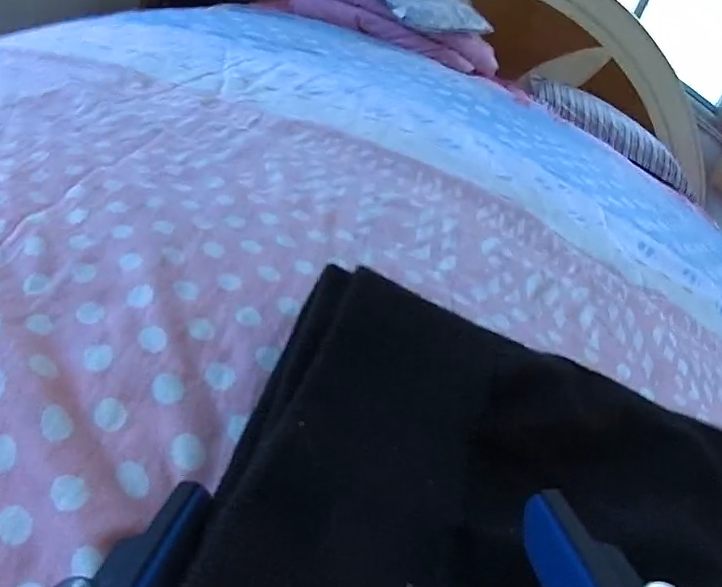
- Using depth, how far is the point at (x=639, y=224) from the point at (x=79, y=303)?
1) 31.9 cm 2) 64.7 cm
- 2) 64.7 cm
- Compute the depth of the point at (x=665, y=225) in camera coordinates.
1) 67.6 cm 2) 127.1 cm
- 1) 67.6 cm
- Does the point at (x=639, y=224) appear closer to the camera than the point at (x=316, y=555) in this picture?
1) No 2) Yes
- 1) No
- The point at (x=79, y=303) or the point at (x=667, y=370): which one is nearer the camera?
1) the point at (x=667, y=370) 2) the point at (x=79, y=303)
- 2) the point at (x=79, y=303)
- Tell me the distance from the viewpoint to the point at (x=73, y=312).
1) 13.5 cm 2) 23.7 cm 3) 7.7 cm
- 1) 13.5 cm
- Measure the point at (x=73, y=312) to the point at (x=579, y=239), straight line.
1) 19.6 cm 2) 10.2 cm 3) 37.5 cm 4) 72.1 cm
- 3) 37.5 cm
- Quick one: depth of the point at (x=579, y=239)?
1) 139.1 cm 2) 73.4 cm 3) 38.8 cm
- 3) 38.8 cm
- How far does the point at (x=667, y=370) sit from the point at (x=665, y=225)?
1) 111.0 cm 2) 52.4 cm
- 2) 52.4 cm
